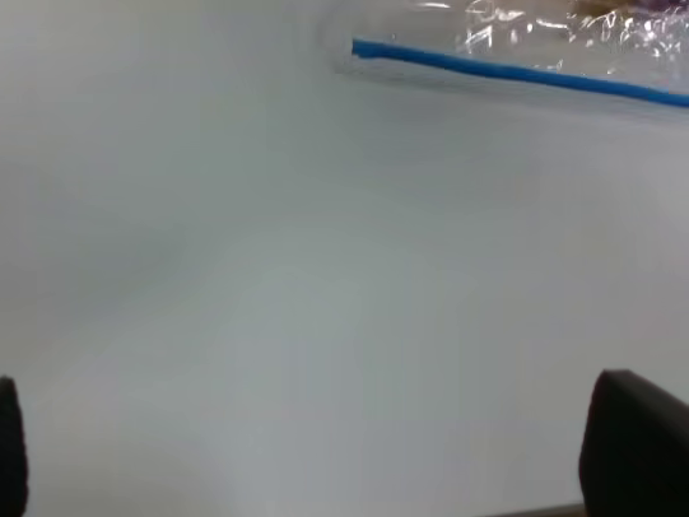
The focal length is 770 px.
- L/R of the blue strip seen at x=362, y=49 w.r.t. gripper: right
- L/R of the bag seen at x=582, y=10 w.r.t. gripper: right
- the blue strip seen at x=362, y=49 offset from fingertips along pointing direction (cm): 38.0
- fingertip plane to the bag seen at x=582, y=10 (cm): 40.1
